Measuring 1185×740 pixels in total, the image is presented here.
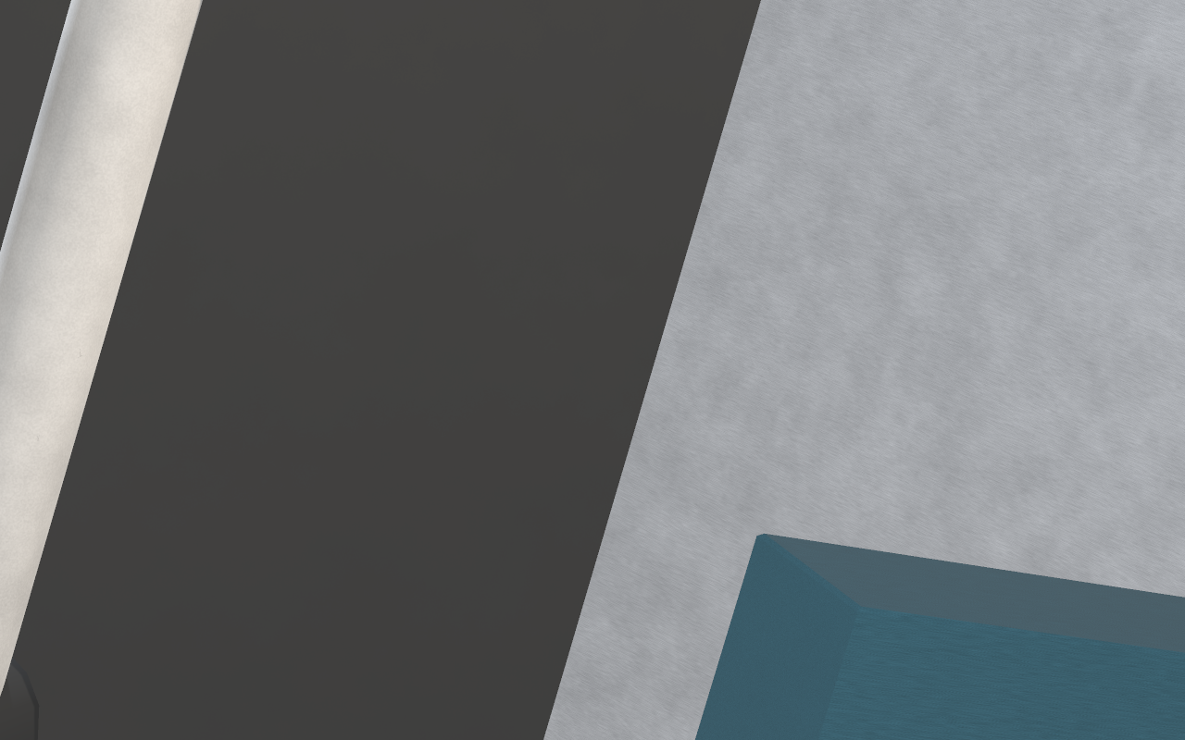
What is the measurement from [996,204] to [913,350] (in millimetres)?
175

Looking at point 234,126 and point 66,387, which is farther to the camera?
point 234,126

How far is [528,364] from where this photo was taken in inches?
69.29

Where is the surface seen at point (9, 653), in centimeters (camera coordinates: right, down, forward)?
(-19.6, 9.5, 129.8)

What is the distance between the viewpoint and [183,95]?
1648 millimetres

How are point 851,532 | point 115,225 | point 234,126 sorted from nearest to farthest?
point 115,225 < point 234,126 < point 851,532

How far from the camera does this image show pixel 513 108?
171.6 centimetres

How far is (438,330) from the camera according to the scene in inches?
68.31

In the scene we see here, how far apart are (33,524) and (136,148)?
0.432ft

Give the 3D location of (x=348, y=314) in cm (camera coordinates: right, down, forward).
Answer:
(-10.8, -2.5, 171.4)

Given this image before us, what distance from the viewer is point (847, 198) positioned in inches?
155.86

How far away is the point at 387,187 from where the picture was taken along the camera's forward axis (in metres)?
1.702

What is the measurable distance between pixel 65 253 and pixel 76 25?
0.074 meters

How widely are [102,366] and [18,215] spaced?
0.416 m

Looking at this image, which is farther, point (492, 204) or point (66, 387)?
point (492, 204)

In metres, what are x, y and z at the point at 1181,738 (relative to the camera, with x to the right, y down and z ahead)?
(0.489, 0.306, 3.206)

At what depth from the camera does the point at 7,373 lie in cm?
126.2

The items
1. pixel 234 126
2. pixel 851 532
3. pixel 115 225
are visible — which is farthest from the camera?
pixel 851 532

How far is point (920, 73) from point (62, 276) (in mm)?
2711

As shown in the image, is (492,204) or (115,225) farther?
(492,204)

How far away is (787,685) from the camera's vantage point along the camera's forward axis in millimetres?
3102

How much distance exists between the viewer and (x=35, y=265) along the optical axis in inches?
49.39

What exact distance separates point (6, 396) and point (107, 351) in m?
0.407
